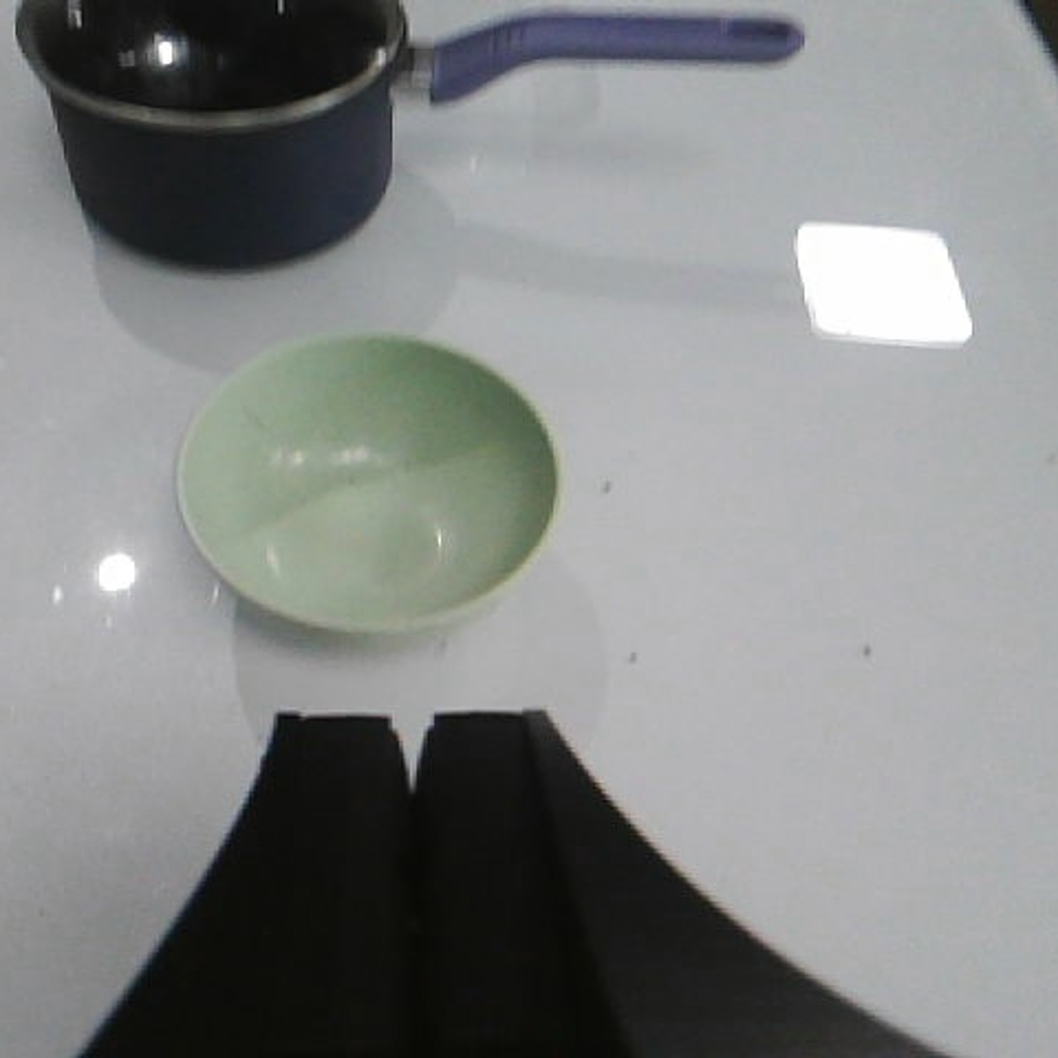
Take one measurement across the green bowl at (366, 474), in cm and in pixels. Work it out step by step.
Actual size ~ 13.7 cm
Edges: (177, 483), (556, 483)
Apparent size = 556 - 177 = 379 px
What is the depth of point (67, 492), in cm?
43.8
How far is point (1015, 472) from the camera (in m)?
0.464
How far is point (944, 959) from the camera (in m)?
0.345
